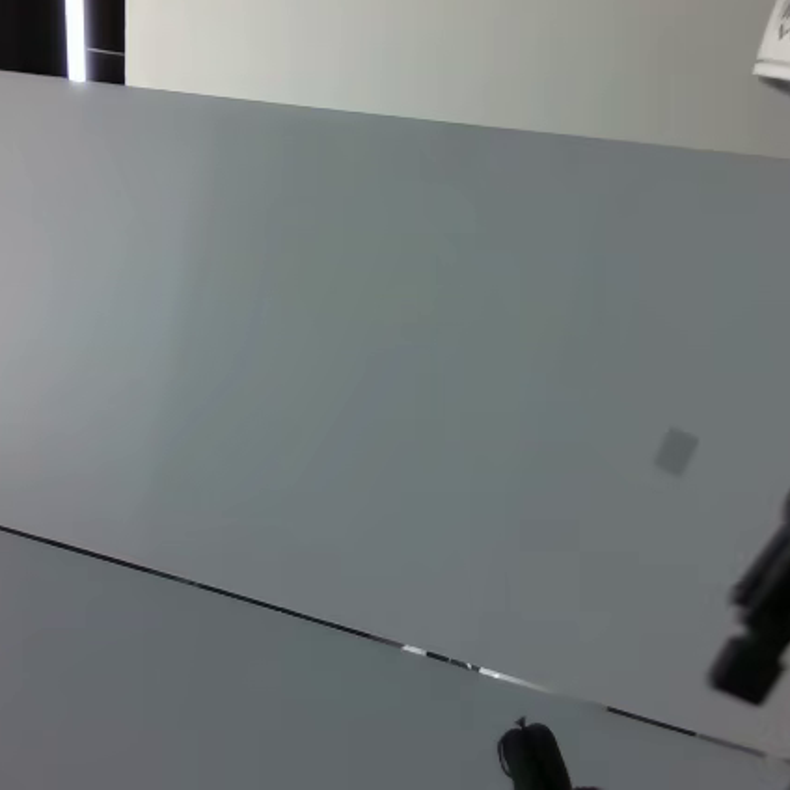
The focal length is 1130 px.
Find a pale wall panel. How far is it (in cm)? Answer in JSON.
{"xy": [300, 381], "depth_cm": 86.7}
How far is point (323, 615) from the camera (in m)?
0.893
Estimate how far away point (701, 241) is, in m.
0.748
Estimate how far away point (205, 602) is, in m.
0.911
